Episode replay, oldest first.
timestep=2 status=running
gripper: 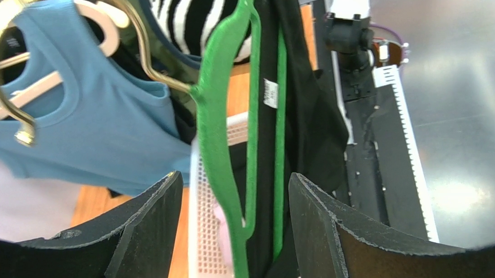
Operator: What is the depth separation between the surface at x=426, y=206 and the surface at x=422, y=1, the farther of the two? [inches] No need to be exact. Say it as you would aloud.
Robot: eight inches
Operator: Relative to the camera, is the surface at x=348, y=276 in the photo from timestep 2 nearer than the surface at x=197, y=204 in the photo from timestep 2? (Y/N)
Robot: Y
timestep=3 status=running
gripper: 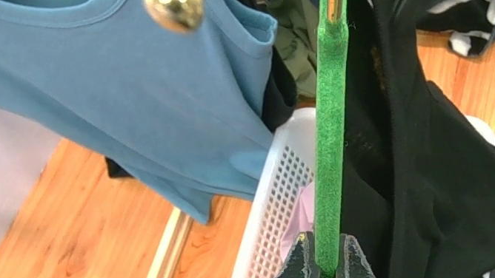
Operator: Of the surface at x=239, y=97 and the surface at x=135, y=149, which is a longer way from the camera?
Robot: the surface at x=135, y=149
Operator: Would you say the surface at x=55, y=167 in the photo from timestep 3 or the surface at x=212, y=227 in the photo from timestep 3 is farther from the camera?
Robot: the surface at x=55, y=167 in the photo from timestep 3
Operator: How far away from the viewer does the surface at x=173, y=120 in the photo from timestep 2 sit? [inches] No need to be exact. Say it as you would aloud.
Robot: twenty-one inches
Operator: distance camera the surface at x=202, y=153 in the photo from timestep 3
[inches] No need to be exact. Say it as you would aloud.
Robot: twenty-five inches
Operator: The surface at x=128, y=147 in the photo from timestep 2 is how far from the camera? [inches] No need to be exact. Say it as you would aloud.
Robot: twenty-one inches
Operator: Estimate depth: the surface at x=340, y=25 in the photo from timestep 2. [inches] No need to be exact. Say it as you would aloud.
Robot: twenty-three inches
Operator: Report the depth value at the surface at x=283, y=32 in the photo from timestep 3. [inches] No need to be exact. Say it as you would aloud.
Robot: twenty-seven inches
